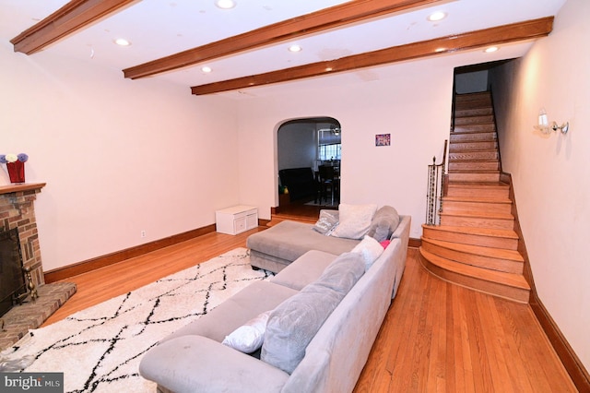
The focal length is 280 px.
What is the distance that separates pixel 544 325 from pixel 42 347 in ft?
14.1

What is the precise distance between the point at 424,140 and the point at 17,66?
532cm

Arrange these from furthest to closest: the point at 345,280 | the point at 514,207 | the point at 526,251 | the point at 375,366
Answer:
the point at 514,207 > the point at 526,251 > the point at 375,366 > the point at 345,280

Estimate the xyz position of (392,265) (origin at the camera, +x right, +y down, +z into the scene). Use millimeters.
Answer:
(843, 595, 2436)

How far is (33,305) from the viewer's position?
9.17 feet

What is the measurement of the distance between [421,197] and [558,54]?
2.44m

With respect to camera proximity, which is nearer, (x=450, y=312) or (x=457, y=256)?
(x=450, y=312)

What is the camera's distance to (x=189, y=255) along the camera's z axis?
4.44 meters

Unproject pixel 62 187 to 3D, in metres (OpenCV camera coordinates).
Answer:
(-2.91, -0.11, 3.52)

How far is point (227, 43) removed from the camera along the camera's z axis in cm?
302

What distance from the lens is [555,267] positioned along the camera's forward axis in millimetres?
2455

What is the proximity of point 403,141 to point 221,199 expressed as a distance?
3.74 metres

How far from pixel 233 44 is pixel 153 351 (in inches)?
113

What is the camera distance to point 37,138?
10.7 feet

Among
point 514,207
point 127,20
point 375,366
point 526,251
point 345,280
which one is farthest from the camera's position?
point 514,207

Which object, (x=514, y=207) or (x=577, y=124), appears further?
(x=514, y=207)

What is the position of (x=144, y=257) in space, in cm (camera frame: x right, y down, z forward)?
(-233, 95, 435)

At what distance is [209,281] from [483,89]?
25.7 ft

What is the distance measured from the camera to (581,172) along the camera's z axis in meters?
2.10

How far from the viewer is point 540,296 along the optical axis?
2.73m

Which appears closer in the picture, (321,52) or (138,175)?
(321,52)

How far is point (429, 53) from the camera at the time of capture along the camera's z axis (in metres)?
3.13

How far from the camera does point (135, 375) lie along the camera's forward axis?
2.01 meters
